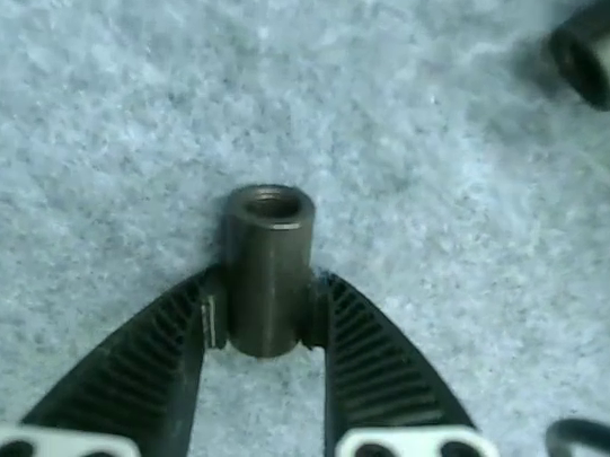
At its longest, the dark sleeve at x=270, y=247 measures roughly 38 mm.
Looking through the camera, the dark sleeve at x=270, y=247 is about 98 mm away.
Measured across, the dark sleeve at x=270, y=247 comes to 19 mm.
